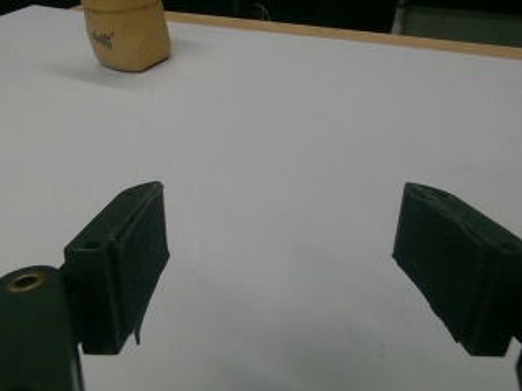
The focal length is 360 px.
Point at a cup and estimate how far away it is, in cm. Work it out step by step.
Location: (125, 22)
Opposite edges: (89, 35), (168, 35)
Apparent size = 168 - 89 = 79 px
Physical size ≈ 7.7 cm
Depth = focal length · physical size / apparent size = 360 · 7.7 / 79 = 35.1 cm
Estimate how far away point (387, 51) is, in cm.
35.8
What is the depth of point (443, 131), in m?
0.252
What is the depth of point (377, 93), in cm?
29.8
